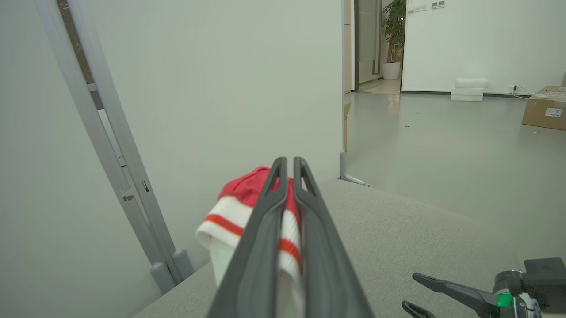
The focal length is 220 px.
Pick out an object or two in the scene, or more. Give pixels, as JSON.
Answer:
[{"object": "cardboard box", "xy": [543, 108]}, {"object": "red-and-white hem", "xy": [235, 211]}]

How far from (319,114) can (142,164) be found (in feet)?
2.48

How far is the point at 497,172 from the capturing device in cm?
141.6

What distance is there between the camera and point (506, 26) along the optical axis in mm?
2462

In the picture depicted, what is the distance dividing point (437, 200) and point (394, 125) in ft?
4.61

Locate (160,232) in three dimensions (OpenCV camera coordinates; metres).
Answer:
(-0.364, 0.241, 0.632)

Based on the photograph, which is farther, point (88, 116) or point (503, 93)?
point (503, 93)

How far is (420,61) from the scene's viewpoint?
3351 mm

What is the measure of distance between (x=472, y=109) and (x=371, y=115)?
4.079ft

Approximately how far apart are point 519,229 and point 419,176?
0.61 m

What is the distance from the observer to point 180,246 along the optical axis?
0.68 m

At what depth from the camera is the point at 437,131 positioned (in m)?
2.17

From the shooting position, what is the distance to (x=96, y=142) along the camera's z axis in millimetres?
484

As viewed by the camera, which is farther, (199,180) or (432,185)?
(432,185)

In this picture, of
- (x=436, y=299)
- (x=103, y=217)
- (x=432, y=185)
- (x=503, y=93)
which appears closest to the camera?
(x=436, y=299)

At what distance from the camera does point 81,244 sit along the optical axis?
1.631ft

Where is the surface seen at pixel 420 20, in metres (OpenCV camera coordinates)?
(2.078, -1.967, 3.154)

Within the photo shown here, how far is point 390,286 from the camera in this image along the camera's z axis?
1.213ft
